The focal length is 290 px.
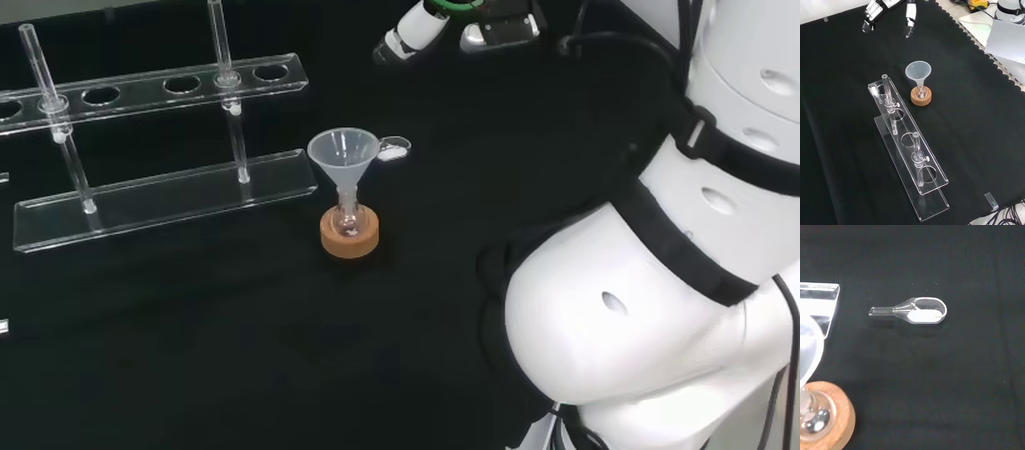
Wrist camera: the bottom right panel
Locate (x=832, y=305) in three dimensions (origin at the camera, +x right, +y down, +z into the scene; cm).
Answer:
(-11.6, -4.7, 41.8)

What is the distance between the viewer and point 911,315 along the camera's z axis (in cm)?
39.1

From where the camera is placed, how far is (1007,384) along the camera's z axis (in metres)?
0.346

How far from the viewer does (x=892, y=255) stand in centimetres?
46.7

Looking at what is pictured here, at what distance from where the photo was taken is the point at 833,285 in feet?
1.438

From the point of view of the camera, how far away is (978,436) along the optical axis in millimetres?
316

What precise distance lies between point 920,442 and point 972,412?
6.8 centimetres

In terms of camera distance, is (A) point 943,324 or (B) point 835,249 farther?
(B) point 835,249

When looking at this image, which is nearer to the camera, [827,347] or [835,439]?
[835,439]

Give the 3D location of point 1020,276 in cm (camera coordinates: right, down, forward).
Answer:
(15.9, -9.0, 43.2)

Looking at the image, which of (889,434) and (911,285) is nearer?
(889,434)

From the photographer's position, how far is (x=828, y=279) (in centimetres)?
44.5

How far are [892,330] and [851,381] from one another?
0.087 metres

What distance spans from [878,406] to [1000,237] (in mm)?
335

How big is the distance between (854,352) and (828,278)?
142 millimetres

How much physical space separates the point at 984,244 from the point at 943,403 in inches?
10.86

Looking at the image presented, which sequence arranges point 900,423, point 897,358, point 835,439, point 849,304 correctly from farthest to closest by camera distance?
point 849,304 → point 897,358 → point 900,423 → point 835,439

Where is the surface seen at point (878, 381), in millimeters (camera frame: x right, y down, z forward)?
(-42, 54, 354)

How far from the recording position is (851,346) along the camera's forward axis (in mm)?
381

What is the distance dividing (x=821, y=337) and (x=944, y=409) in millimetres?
178

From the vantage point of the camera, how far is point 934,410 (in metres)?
0.333

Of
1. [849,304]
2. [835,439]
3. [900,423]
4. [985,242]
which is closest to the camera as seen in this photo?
[835,439]

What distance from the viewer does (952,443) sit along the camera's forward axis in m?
0.313
